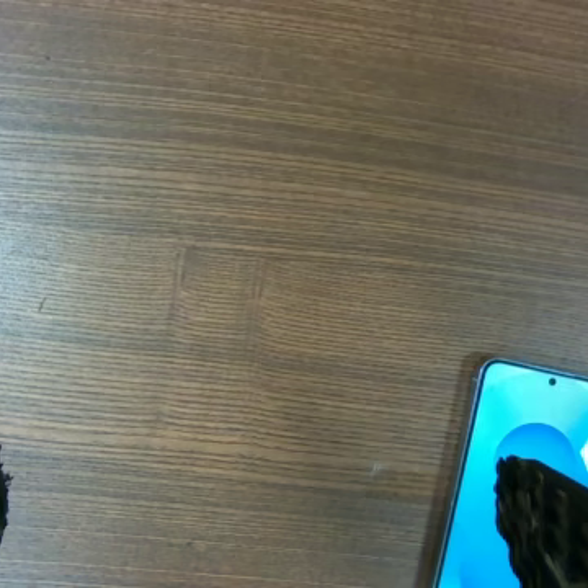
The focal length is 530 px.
My camera shows the phone at pixel x=479, y=503; should I move up or down in this frame to point straight at it? Tell me briefly.

Needs to go down.

How far left or right should I steer the arm to line up with the phone at pixel x=479, y=503 (centimetres)? Tell me briefly.

Best guess: 10.3 centimetres to the right.

How much further along its pointing direction must the tool tip go to reach the level of the phone at pixel x=479, y=503 (centimetres)? Tell me briefly.

The phone at pixel x=479, y=503: 10.9 centimetres.

